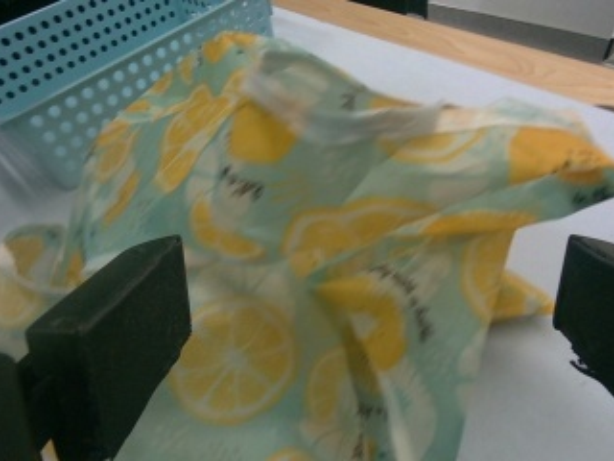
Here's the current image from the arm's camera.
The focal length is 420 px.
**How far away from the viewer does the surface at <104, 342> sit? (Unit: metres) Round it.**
The depth is 0.07m.

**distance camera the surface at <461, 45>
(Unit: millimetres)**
471mm or so.

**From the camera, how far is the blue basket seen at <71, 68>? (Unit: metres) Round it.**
Roughly 0.52m.

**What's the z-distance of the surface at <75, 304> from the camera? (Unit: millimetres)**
Roughly 68mm.

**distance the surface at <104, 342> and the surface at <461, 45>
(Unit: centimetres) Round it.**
Somewhere around 51cm.

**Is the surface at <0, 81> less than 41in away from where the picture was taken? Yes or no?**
Yes.

